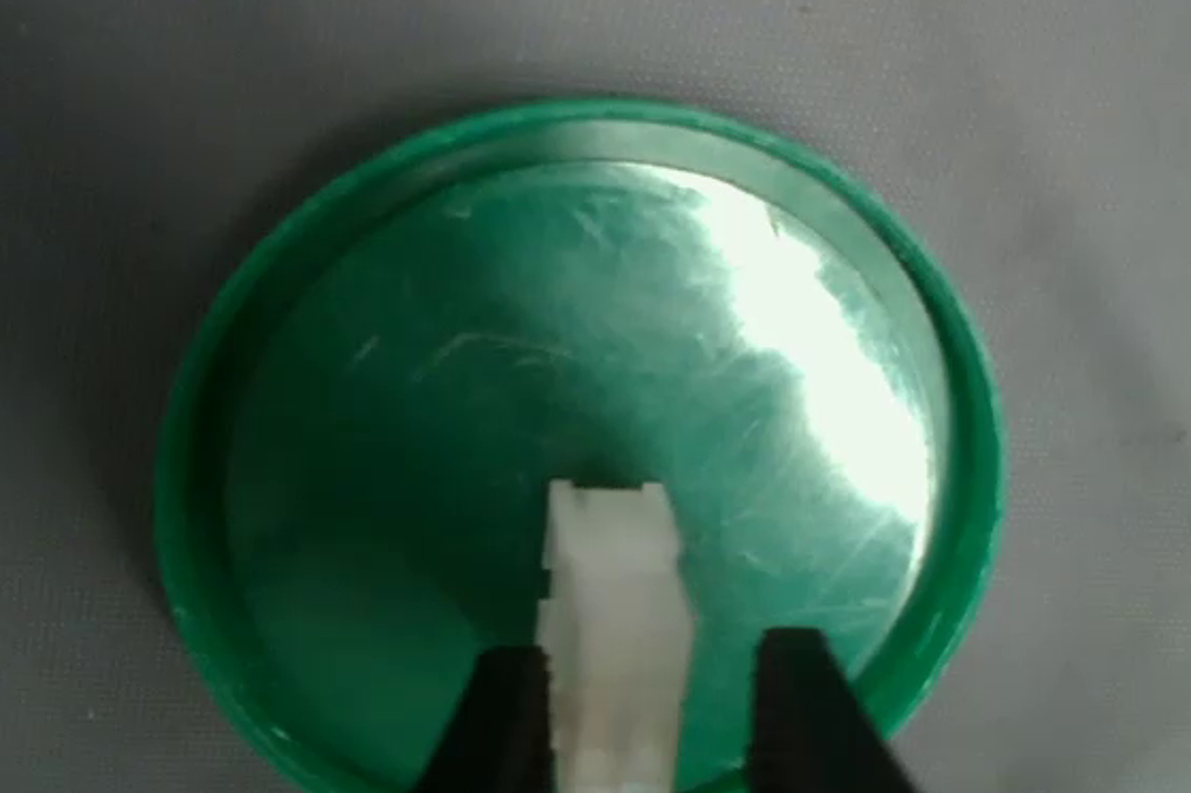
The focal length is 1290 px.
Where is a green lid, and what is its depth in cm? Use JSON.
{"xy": [356, 406], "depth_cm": 13.2}
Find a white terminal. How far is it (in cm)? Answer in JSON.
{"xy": [610, 651], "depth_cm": 11.2}
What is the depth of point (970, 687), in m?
0.15
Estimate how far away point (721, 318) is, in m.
0.13
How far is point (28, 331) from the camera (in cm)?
12.9
